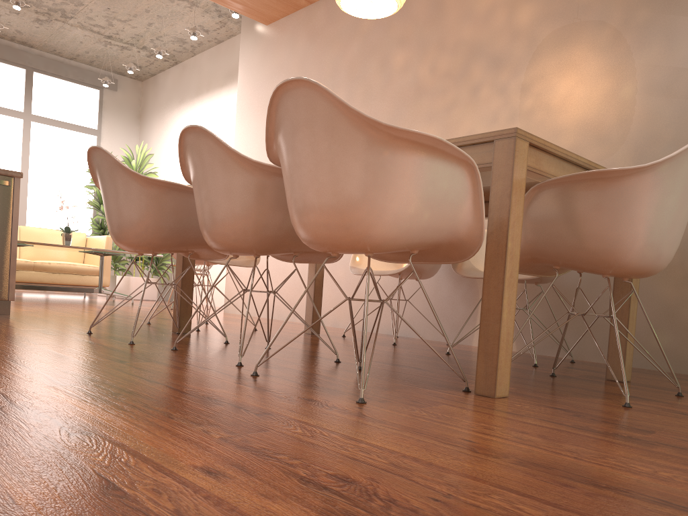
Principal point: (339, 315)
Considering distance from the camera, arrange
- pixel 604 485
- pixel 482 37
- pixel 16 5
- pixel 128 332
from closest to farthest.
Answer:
pixel 604 485 → pixel 128 332 → pixel 482 37 → pixel 16 5

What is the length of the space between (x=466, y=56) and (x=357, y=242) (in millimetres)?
2871

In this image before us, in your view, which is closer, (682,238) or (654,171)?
(654,171)

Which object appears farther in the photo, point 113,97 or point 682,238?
point 113,97

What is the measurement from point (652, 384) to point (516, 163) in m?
1.24

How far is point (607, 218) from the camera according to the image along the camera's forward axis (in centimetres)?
187

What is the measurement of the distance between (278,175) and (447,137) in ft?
7.48

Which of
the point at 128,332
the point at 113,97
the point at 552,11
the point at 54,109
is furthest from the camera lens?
the point at 113,97

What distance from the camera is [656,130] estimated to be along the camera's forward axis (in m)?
3.09

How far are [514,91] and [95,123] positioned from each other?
23.7 feet

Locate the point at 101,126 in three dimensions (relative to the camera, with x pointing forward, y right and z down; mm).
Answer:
(8994, -3616, -2866)

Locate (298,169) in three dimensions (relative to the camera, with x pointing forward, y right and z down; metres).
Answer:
(1.72, -0.12, -0.42)

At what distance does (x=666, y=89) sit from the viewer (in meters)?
3.06

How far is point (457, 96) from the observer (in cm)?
402

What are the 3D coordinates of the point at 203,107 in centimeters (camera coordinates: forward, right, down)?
(796, -183, -280)

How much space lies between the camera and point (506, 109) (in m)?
3.75

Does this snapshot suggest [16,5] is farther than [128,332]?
Yes

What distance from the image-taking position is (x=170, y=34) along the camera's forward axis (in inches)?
296

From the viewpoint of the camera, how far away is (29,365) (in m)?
1.79

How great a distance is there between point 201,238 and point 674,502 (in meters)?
2.30

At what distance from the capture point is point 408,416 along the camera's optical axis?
1.42m

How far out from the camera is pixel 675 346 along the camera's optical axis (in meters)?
3.00

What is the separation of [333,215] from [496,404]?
0.71 m
